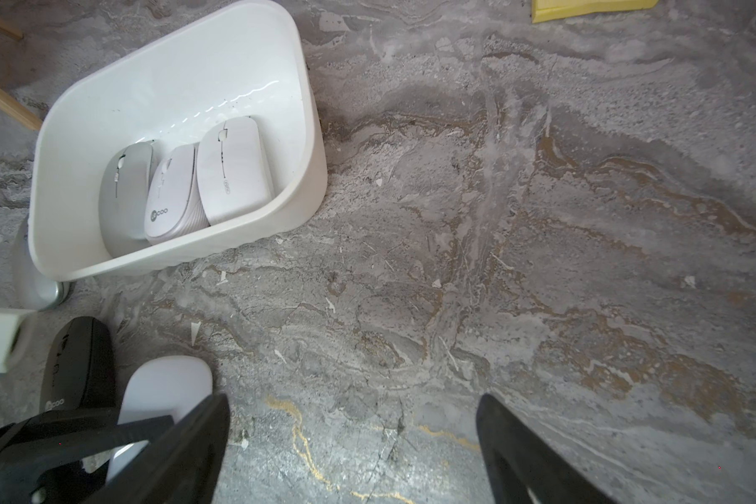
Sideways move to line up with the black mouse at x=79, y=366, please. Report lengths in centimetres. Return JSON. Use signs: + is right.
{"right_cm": -23.2}
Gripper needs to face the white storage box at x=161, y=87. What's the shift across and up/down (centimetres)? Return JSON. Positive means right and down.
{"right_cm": -17.7, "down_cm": -9.6}
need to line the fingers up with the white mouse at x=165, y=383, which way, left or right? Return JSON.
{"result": "left"}
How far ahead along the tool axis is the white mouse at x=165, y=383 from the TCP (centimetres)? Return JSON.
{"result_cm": 8.9}
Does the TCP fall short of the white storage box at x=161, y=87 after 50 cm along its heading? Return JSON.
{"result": false}
